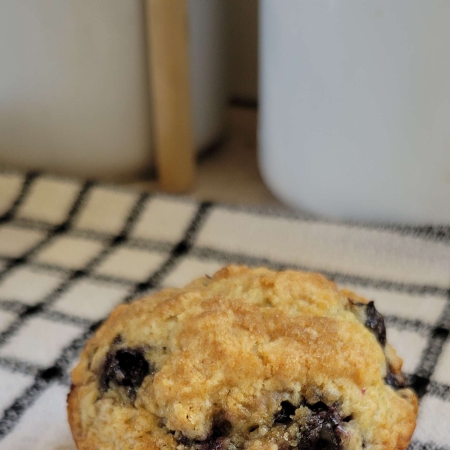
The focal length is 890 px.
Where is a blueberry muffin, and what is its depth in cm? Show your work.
Location: (241, 371)
Opposite edges: (73, 374), (400, 365)
Size in pixels = sqrt((400 - 73)**2 + (374 - 365)**2) = 327 px
Physical size ~ 7.5 cm
Depth = focal length * physical size / size in pixels = 890 * 7.5 / 327 = 20.4 cm
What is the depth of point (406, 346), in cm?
26.0
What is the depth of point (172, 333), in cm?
21.0
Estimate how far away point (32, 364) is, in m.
0.26
